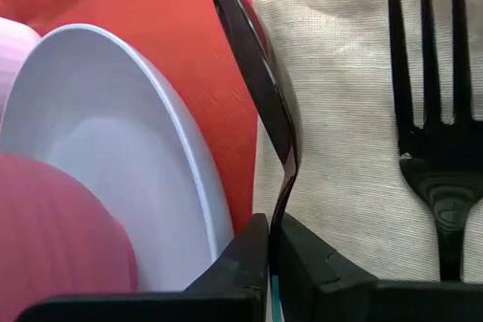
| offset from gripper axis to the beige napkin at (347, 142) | 3cm right, then 3cm up |
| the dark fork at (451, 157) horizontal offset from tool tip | 5cm right |
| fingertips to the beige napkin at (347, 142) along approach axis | 1cm |
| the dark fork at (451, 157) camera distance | 9cm |
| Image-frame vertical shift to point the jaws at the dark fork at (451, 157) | up |
